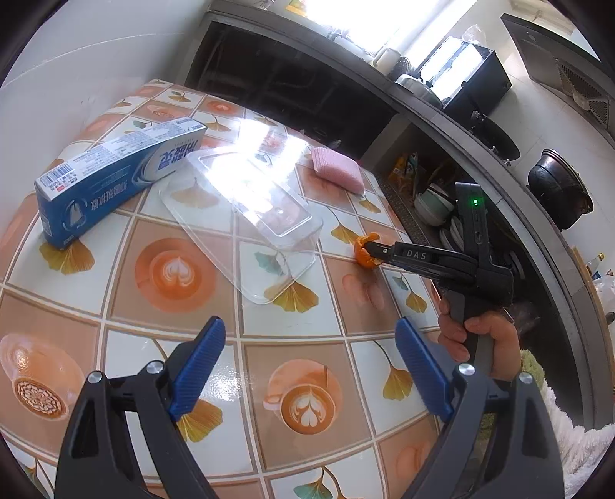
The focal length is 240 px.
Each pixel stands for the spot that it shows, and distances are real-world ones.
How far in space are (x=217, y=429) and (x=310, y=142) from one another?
523 millimetres

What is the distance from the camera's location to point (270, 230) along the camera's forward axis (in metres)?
0.175

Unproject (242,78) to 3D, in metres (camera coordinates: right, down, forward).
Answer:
(-0.389, -1.076, 1.066)

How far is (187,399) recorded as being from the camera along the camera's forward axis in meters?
0.066

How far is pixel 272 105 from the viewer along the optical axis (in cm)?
118.7

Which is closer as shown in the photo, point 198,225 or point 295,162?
point 198,225

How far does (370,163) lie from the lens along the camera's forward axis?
1090 millimetres

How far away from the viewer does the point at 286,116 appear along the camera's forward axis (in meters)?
1.256

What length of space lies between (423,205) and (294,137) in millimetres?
690

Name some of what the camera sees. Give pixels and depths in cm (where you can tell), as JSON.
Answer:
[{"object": "blue toothpaste carton", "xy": [115, 180], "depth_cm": 13.4}, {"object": "peel", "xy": [363, 253], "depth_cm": 28.3}, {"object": "clear plastic box", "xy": [246, 215]}]

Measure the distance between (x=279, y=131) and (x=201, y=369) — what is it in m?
0.465

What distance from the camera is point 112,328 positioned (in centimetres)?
10.7

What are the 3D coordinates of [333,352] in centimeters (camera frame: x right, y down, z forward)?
(2.2, 8.1, 19.2)

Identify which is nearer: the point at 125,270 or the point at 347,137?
the point at 125,270

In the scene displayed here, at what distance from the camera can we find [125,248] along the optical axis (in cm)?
14.3

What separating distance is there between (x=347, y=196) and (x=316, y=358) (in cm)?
29.8

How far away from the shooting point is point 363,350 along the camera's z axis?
21.0 centimetres
